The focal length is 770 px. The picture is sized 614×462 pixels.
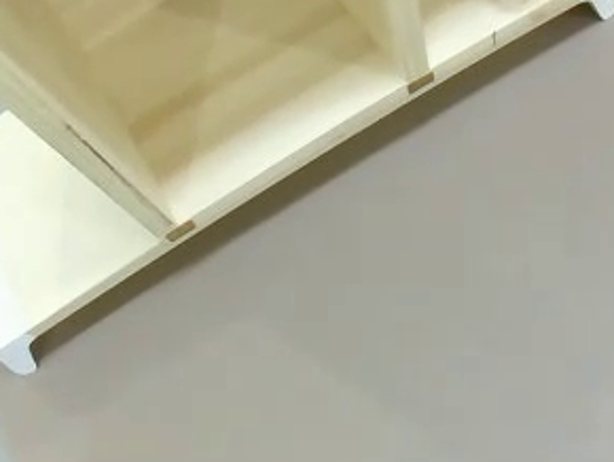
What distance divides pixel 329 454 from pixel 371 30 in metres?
0.289

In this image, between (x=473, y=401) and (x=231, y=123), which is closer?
(x=473, y=401)

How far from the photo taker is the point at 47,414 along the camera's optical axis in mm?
565

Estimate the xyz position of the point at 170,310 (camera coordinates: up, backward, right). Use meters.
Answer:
(-0.059, -0.572, -0.103)

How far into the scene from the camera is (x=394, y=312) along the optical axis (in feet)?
1.742

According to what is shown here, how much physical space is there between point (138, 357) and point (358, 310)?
6.71 inches

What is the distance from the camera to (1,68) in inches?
12.90

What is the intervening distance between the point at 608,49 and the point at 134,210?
14.97 inches

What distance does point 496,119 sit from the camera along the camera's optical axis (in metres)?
0.565

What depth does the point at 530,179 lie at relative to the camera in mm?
542

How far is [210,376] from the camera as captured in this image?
21.48 inches

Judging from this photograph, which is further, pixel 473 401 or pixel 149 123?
pixel 149 123

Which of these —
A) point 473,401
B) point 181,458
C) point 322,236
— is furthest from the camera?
point 322,236

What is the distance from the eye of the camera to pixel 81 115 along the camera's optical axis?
1.347 feet

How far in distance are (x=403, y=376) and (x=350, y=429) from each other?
5.1 centimetres

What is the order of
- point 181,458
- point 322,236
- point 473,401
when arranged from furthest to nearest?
point 322,236 > point 181,458 > point 473,401

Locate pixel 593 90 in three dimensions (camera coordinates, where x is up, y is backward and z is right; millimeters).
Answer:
(111, -555, 218)

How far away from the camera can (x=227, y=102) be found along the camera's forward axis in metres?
0.537

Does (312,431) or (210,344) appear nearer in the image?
(312,431)

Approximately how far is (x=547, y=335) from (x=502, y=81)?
0.655 feet

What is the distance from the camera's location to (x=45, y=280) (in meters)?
0.541

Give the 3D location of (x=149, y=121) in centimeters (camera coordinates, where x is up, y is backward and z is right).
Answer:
(8.1, -54.6, -11.3)

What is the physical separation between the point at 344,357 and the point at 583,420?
17.0 cm
